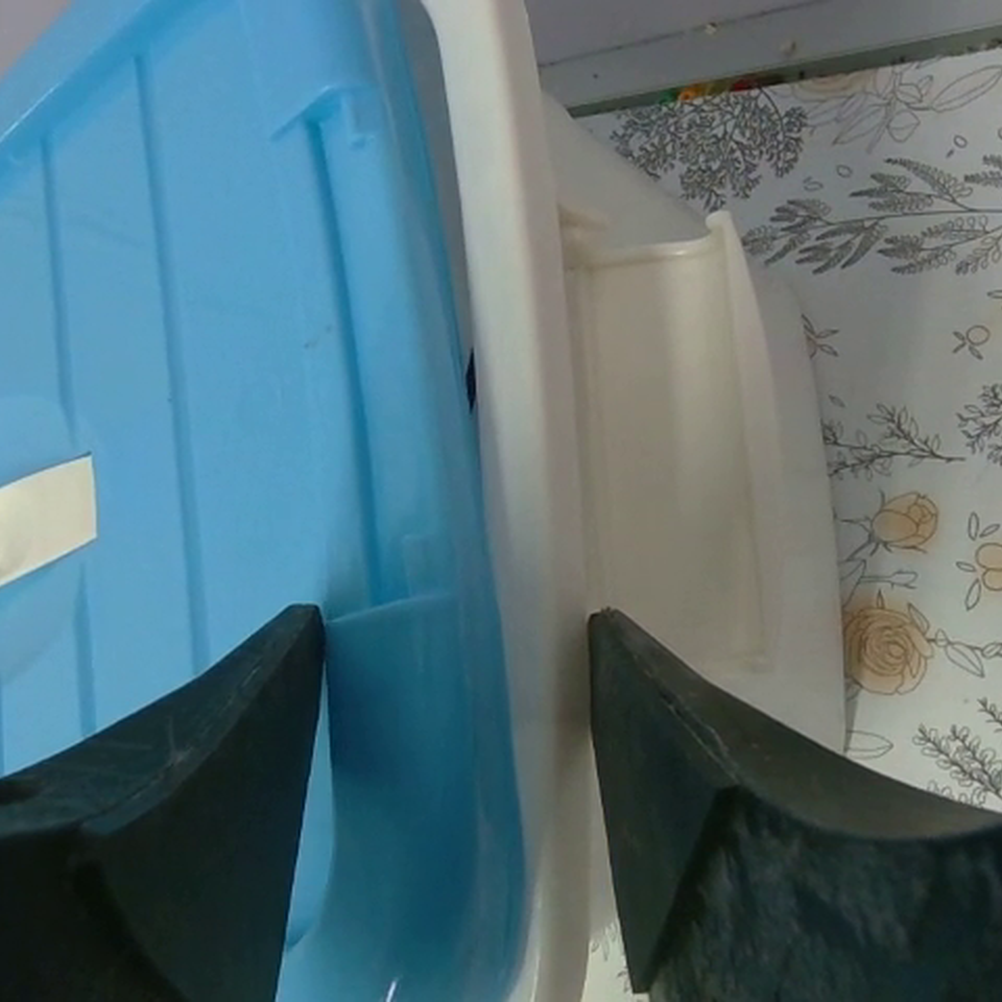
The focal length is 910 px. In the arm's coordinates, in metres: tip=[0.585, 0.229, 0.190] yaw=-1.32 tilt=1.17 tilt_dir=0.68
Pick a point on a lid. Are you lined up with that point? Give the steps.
Lid: at (130, 418)
Where the gripper would land if it went straight down: (454, 622)
Gap right in the picture ≈ -0.074 m
Gap up in the picture ≈ 0.043 m
Picture right, in the arm's axes = (cos(yaw), sin(yaw)) = (cos(-1.32), sin(-1.32)) = (0.248, -0.969)
Picture up, in the arm's axes = (-sin(yaw), cos(yaw)) = (0.969, 0.248)
Move = gap right * picture right + gap up * picture up = -0.074 * (0.248, -0.969) + 0.043 * (0.969, 0.248) = (0.023, 0.082) m
Target = tip + move = (0.585, 0.229) + (0.023, 0.082) = (0.608, 0.311) m
Length of the move = sqrt(0.023^2 + 0.082^2) = 0.085 m
Lined up (within 0.02 m)? 0.085 >= 0.02, so no
